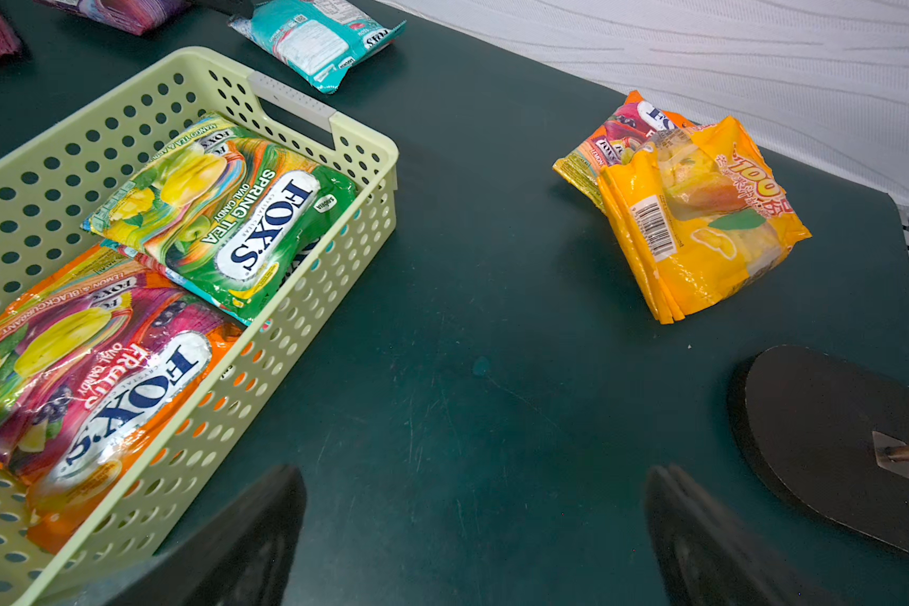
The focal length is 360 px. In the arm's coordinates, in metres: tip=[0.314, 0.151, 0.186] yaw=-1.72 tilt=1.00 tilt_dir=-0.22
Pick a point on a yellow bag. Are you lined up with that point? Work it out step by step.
Yellow bag: pixel (703, 219)
Spot straight below the gripper: (440, 502)
Offset right in the picture: about 0.211 m
Offset up in the picture: about 0.197 m
Picture right, in the arm's axes = (cos(yaw), sin(yaw)) = (cos(-1.72), sin(-1.72)) = (-0.149, -0.989)
Picture up, in the arm's axes = (-sin(yaw), cos(yaw)) = (0.989, -0.149)
Move = offset right * picture right + offset up * picture up = 0.211 * (-0.149, -0.989) + 0.197 * (0.989, -0.149) = (0.163, -0.238) m
New position = tip + move = (0.314, 0.151) + (0.163, -0.238) = (0.477, -0.087) m
Length of the move = sqrt(0.163^2 + (-0.238)^2) = 0.288 m
Lined up (within 0.02 m)? 0.288 >= 0.02, so no
